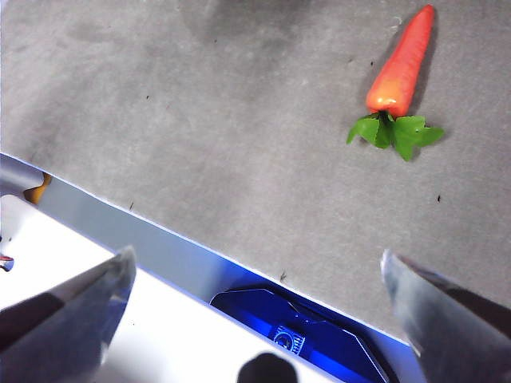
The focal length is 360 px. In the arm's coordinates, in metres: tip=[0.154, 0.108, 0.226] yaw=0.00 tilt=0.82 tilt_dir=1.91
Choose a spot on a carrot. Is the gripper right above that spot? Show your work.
Carrot: pixel (391, 92)
Spot straight below the gripper: (341, 308)
Gap right in the picture ~ 0.066 m
Gap up in the picture ~ 0.189 m
Picture right, in the arm's axes = (cos(yaw), sin(yaw)) = (cos(0.00), sin(0.00)) = (1.000, 0.000)
Picture up, in the arm's axes = (-sin(yaw), cos(yaw)) = (0.000, 1.000)
Move = gap right * picture right + gap up * picture up = 0.066 * (1.000, 0.000) + 0.189 * (0.000, 1.000) = (0.066, 0.189) m
New position = tip + move = (0.154, 0.108) + (0.066, 0.189) = (0.220, 0.297) m
Length of the move = sqrt(0.066**2 + 0.189**2) = 0.200 m
Lined up (within 0.02 m)? 0.200 >= 0.02, so no
